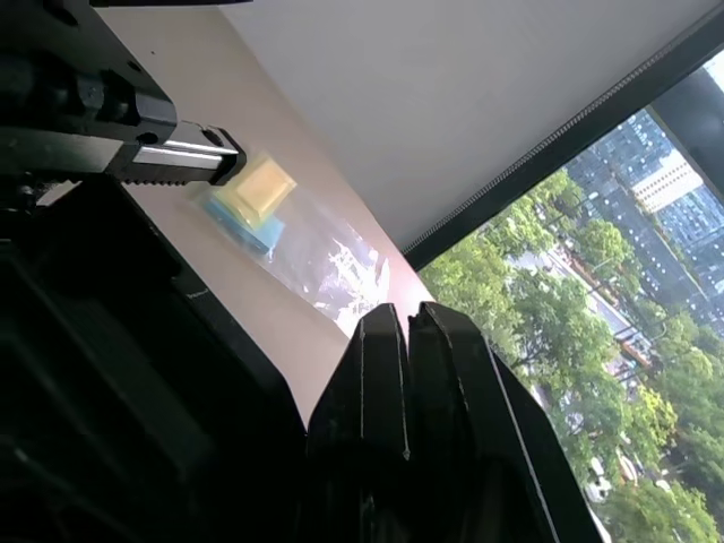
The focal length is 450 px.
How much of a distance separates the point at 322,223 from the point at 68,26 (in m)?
0.483

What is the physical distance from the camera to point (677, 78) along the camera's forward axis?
2.517 feet

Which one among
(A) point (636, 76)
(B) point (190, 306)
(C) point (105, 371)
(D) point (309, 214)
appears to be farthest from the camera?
(A) point (636, 76)

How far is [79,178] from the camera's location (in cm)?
8.9

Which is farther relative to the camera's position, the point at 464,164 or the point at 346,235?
the point at 464,164

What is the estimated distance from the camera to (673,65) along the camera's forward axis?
0.767m

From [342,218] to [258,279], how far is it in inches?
9.82

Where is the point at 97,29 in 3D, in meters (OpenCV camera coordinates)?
(-0.048, -0.045, 0.081)

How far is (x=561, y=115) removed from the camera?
793mm

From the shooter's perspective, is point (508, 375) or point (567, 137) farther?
point (567, 137)

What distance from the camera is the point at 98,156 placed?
0.087 metres

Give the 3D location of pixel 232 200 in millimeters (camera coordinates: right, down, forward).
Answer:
(-119, -70, 424)

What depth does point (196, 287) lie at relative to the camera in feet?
0.293

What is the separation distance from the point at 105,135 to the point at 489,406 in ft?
0.268

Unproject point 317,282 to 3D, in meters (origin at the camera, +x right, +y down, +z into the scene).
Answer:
(-0.042, 0.008, 0.471)

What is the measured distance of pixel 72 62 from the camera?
0.072 metres

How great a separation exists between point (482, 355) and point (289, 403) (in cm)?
3.3

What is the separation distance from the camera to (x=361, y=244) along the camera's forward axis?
62.3cm

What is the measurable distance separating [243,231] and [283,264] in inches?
2.00

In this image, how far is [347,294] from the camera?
0.504 meters

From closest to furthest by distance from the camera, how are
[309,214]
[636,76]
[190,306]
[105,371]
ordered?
1. [105,371]
2. [190,306]
3. [309,214]
4. [636,76]

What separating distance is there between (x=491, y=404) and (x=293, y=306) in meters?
0.367
